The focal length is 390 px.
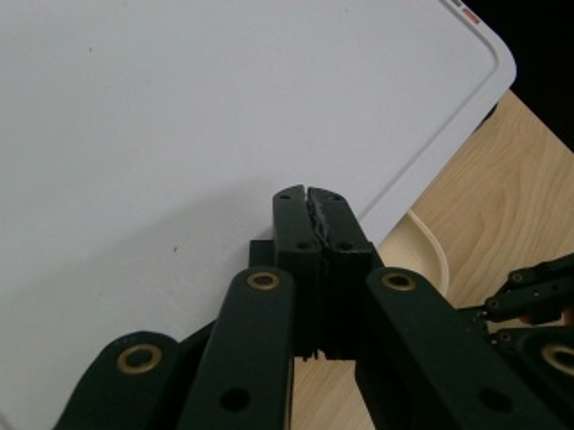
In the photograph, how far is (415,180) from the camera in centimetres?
13.4

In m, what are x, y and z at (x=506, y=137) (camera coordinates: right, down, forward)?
(0.250, -0.089, 0.456)

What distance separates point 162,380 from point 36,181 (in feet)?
0.226

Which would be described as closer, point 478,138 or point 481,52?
point 481,52

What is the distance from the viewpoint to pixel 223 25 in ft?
0.443

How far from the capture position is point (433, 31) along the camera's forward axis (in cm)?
17.6

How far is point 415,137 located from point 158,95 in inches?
3.58

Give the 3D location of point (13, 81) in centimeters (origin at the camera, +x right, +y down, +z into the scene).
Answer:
(-7.5, -3.7, 10.1)

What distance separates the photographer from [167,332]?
90 millimetres

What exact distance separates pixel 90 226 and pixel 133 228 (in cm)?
1.0

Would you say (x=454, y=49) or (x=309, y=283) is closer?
(x=309, y=283)

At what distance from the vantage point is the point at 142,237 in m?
0.097

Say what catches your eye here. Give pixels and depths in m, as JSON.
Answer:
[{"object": "lid", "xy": [156, 135], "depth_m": 0.110}]

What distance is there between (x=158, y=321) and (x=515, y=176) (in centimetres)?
44.6

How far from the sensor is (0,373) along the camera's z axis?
2.95 inches

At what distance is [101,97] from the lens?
10.9 cm

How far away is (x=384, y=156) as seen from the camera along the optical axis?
0.446 feet

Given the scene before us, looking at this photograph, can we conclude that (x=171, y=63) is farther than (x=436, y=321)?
Yes
